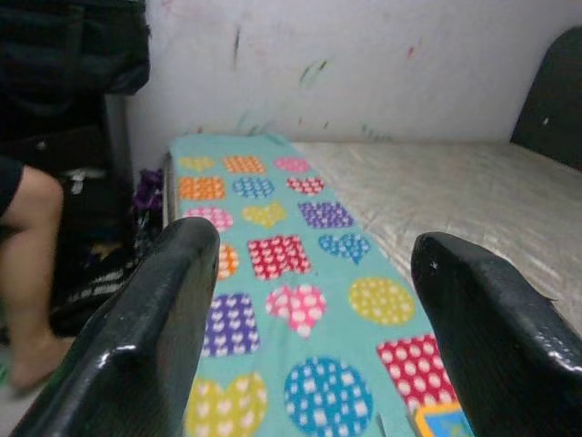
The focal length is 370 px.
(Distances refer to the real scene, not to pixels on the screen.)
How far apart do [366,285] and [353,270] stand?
0.05m

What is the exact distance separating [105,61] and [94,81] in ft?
0.17

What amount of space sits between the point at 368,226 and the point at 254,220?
0.927 feet

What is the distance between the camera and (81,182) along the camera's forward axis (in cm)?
96.4

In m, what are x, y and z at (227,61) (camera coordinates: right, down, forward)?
(-0.233, -0.536, 1.245)

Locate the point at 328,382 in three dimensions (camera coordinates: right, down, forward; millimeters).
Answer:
(44, 226, 514)

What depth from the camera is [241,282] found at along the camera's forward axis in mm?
675

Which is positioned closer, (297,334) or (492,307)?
(492,307)

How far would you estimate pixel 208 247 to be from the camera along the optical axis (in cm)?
9.0

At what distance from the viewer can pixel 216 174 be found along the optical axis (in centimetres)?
105.5

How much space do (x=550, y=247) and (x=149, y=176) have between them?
46.86 inches

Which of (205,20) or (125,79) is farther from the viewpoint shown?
(205,20)

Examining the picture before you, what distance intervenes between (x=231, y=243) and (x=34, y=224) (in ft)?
1.38

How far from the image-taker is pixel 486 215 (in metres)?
1.06

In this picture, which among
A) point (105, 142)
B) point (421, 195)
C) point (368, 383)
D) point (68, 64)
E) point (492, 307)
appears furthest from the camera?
point (421, 195)

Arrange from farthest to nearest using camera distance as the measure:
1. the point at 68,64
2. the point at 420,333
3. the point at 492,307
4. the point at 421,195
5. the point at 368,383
the point at 421,195 > the point at 68,64 > the point at 420,333 > the point at 368,383 > the point at 492,307

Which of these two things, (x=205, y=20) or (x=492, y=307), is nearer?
(x=492, y=307)

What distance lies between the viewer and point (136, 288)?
2.62 inches

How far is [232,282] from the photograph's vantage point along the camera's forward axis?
2.203 feet

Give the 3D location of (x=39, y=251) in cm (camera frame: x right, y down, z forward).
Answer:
(-55.4, 6.8, 79.1)

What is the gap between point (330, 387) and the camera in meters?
0.51

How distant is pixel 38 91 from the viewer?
816mm

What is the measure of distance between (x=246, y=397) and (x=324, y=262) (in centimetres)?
34.0
